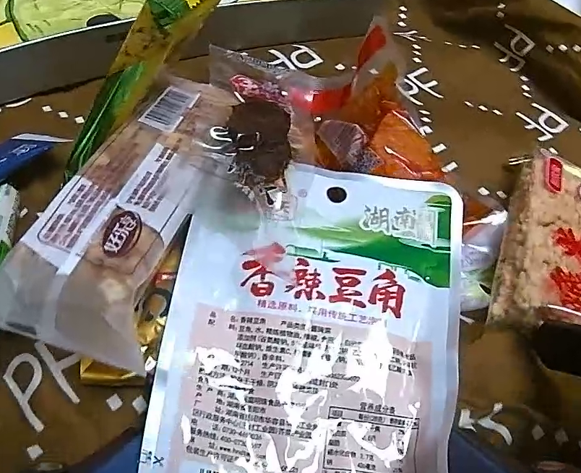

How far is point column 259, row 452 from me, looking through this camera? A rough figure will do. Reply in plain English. About 6 in.
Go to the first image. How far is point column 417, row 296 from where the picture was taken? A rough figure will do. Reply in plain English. Around 7 in.
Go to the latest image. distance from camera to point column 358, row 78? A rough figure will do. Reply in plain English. Its depth is about 9 in.
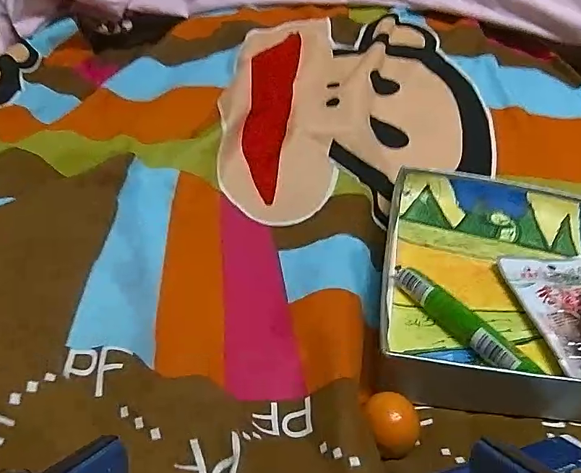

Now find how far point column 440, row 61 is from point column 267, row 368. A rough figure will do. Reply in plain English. I'd say 17 in.
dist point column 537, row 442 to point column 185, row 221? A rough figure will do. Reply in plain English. ~10 in
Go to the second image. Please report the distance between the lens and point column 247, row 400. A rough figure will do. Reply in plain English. Its depth is about 10 in.
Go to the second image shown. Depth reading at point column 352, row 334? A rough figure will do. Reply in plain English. Estimated at 11 in.
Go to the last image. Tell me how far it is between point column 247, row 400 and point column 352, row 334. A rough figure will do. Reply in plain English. Somewhere around 3 in.
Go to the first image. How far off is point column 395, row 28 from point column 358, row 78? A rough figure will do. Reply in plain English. roughly 5 in
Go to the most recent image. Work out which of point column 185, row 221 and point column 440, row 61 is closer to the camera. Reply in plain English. The closer one is point column 185, row 221.
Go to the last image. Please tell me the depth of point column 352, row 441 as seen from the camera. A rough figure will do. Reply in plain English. It's about 9 in away.
